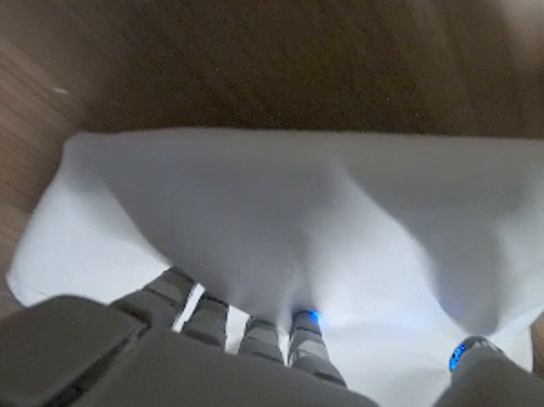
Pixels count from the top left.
From where the picture was taken, the spot at pixel (195, 104) is about 12.3 cm away.
In the real scene, the spot at pixel (150, 82) and the spot at pixel (17, 193) are separated by 9.1 cm, point to point.
Relative to the camera, the spot at pixel (477, 28) sits at a depth of 9.4 cm.
The estimated depth of the spot at pixel (150, 82) from the camera is 12.1 cm.
